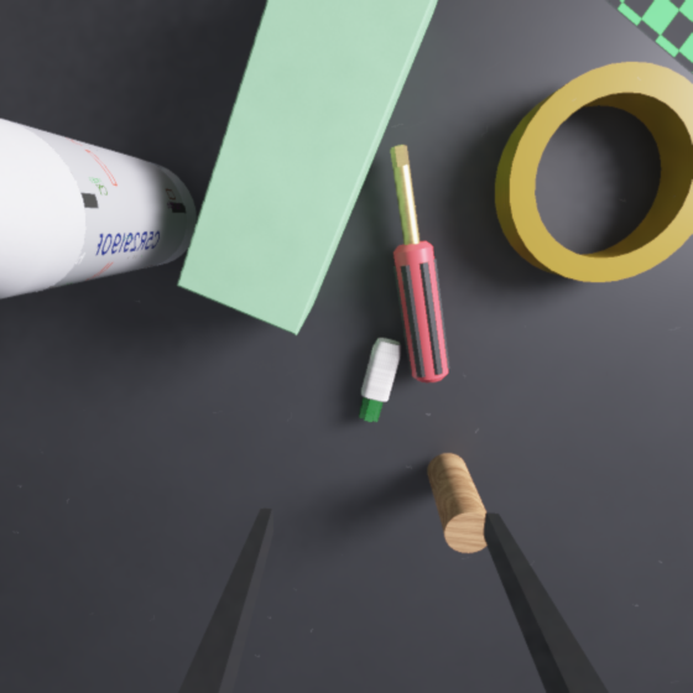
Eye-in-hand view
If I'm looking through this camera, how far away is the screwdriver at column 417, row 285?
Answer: 23.1 centimeters
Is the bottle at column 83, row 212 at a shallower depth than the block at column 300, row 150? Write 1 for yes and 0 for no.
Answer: 1
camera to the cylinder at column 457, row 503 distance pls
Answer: 23.4 centimeters
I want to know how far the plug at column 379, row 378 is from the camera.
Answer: 25.6 centimeters
